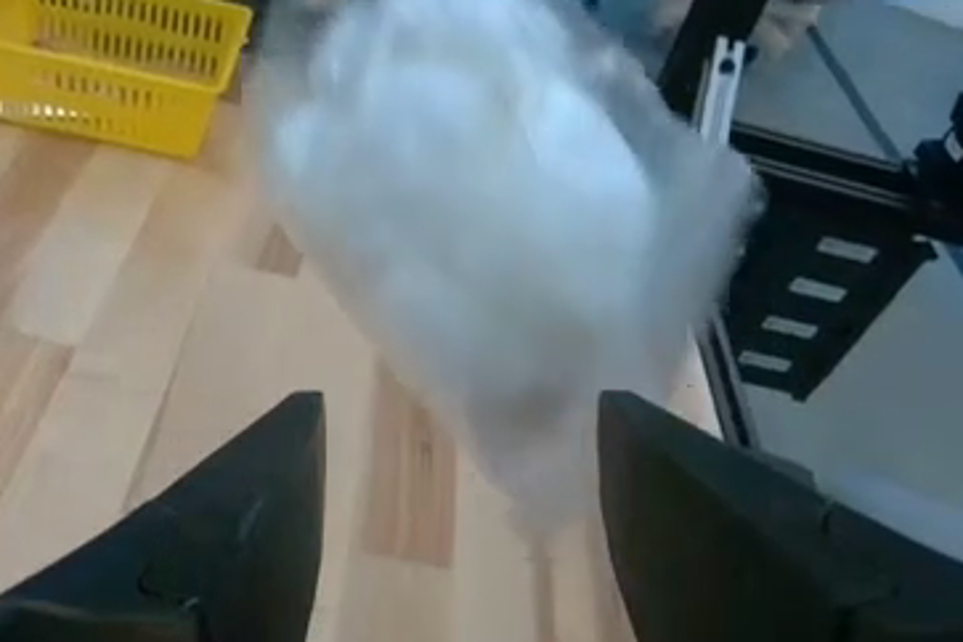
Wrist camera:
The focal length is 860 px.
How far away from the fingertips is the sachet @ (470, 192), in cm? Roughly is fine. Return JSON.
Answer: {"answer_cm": 3}
